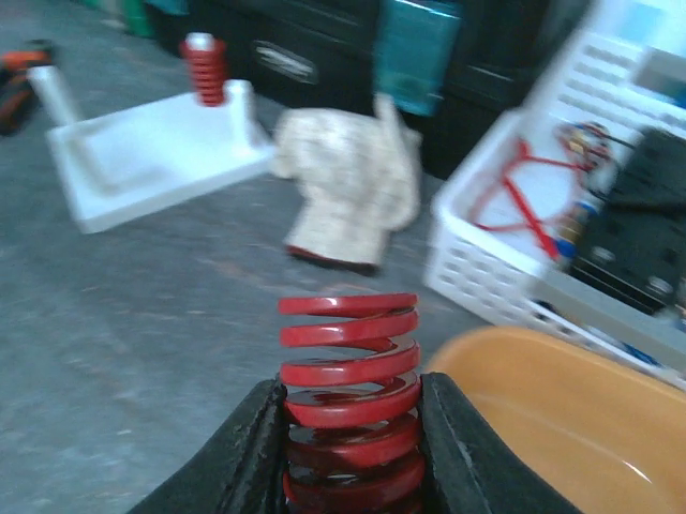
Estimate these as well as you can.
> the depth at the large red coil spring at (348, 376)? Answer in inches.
Around 3.2 inches
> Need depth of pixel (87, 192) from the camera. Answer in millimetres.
Around 310 millimetres
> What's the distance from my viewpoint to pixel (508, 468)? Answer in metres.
Around 0.056 metres
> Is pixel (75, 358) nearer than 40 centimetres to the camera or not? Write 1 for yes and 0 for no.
1
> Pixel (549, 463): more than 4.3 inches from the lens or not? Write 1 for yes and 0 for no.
1
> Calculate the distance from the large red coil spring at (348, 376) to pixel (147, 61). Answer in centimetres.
Around 47.2 centimetres
